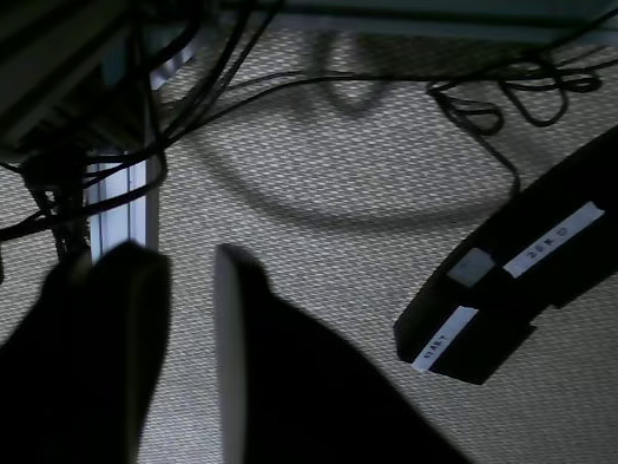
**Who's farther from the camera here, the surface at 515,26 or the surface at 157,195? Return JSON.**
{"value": "surface at 157,195"}

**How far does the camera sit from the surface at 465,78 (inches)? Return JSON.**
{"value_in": 28.8}

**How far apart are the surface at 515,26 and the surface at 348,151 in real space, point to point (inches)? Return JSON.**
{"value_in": 8.3}

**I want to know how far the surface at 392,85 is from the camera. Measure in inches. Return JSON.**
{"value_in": 29.2}

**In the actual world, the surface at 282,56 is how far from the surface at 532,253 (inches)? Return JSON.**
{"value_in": 13.6}

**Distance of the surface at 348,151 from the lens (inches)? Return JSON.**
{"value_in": 30.9}

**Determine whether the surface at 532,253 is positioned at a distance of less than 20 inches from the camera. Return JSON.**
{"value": false}

